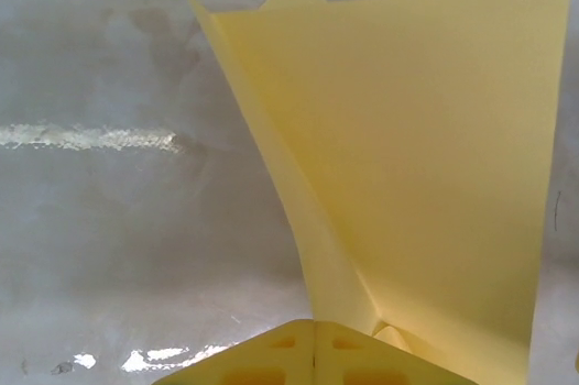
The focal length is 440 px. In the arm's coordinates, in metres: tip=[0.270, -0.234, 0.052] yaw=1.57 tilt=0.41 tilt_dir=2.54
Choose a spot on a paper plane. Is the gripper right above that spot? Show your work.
Paper plane: at (429, 138)
Spot straight below the gripper: (282, 280)
Offset right in the image ≈ 0.045 m
Offset up in the image ≈ 0.044 m
Image right, in the arm's axes = (cos(yaw), sin(yaw)) = (cos(1.57), sin(1.57)) = (0.001, 1.000)
Image up, in the arm's axes = (-sin(yaw), cos(yaw)) = (-1.000, 0.001)
Move = offset right × image right + offset up × image up = 0.045 × (0.001, 1.000) + 0.044 × (-1.000, 0.001) = (-0.044, 0.045) m
Target = tip + move = (0.270, -0.234) + (-0.044, 0.045) = (0.226, -0.189) m
Distance to move = √((-0.044)² + 0.045²) = 0.063 m
Lined up (within 0.02 m)? 0.063 ≥ 0.02, so no
